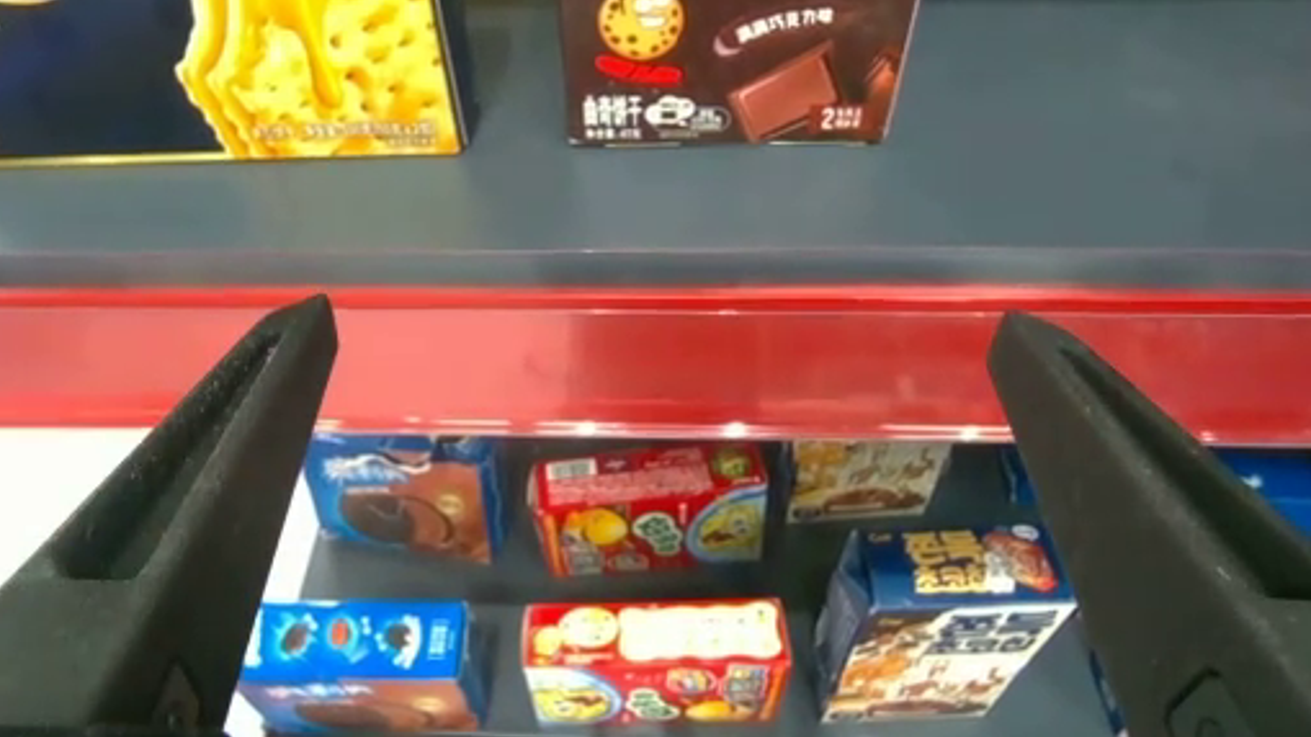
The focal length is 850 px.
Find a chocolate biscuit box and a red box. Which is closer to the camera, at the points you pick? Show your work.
Chocolate biscuit box: at (735, 6), depth ≈ 19.9 cm
Red box: at (642, 508), depth ≈ 50.2 cm
Compare the depths: 19.9 < 50.2
Closer: chocolate biscuit box
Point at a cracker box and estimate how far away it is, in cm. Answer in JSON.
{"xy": [75, 34], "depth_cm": 20.9}
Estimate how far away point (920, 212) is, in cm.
21.1
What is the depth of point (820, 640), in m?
0.469
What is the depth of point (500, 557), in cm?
55.4
